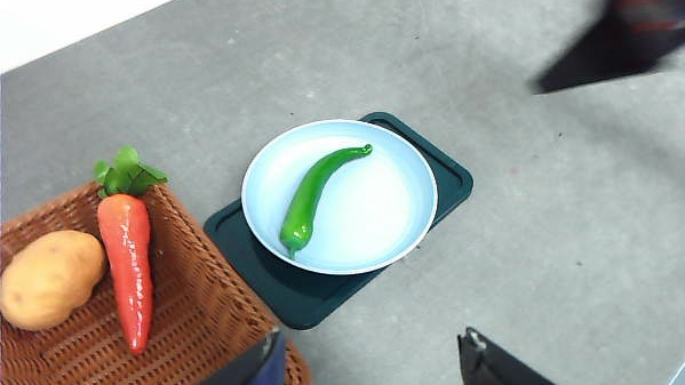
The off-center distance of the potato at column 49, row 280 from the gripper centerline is 26.2 centimetres left.
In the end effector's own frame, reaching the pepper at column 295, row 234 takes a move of 7.6 centimetres left, 9.6 centimetres down and 35.4 centimetres forward.
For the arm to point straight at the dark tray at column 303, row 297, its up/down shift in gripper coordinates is 15.0 centimetres down.
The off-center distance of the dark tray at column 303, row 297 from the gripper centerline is 6.7 centimetres left.
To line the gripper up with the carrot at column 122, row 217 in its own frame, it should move 21.8 centimetres left and 6.7 centimetres down.
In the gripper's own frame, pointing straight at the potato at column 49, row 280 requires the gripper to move down.
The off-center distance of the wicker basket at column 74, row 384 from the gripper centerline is 24.5 centimetres left.
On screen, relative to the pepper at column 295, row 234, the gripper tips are lower.
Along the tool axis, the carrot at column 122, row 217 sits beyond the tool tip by 31.5 centimetres.
